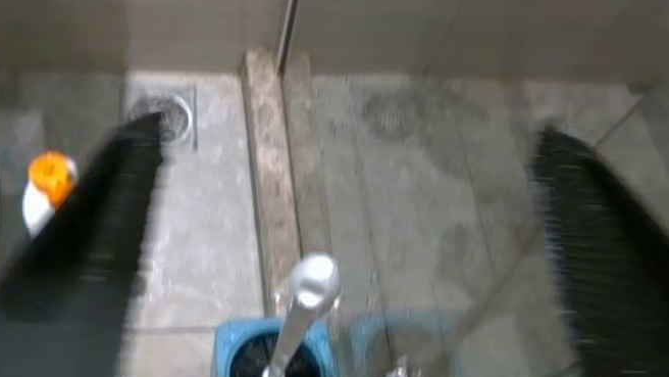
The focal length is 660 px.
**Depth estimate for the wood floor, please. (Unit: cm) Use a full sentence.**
I'd need a view that shows the wood floor, and this one doesn't.

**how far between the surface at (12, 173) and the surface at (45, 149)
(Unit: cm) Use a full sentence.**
The distance from the surface at (12, 173) to the surface at (45, 149) is 5.2 cm.

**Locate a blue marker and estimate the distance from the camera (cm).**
This photo doesn't show any blue marker.

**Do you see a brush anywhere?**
Yes

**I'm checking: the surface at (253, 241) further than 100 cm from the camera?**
No

